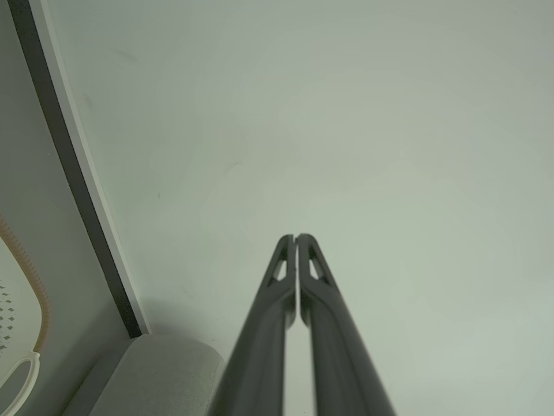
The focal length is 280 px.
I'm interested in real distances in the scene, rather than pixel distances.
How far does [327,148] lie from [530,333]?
2.795ft

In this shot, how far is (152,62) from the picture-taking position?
52.8cm

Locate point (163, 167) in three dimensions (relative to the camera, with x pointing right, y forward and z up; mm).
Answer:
(-244, 619, 86)

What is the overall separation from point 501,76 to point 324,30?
34.0 cm

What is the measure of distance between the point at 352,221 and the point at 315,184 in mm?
130

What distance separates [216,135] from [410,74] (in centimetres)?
38.5

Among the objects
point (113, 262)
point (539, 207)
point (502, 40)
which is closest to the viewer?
point (502, 40)

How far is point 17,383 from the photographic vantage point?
19.34 inches

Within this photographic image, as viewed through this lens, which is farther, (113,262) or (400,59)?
(113,262)

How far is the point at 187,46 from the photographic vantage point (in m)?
0.513

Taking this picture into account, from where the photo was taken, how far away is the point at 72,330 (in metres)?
0.645

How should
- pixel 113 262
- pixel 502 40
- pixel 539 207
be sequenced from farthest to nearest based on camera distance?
pixel 113 262, pixel 539 207, pixel 502 40

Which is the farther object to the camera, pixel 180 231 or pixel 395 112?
pixel 180 231

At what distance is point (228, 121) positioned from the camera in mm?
567

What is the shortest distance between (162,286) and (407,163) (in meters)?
0.690

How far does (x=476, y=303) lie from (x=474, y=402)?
53.0 cm

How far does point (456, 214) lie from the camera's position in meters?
0.627

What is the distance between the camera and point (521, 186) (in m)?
0.586

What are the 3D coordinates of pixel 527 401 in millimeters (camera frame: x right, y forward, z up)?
(923, 925, -713)

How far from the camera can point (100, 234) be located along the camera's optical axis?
0.698 m

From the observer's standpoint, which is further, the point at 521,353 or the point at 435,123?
the point at 521,353

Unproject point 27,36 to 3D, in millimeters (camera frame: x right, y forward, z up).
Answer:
(-449, 510, 309)

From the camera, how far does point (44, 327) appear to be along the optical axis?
15.66 inches
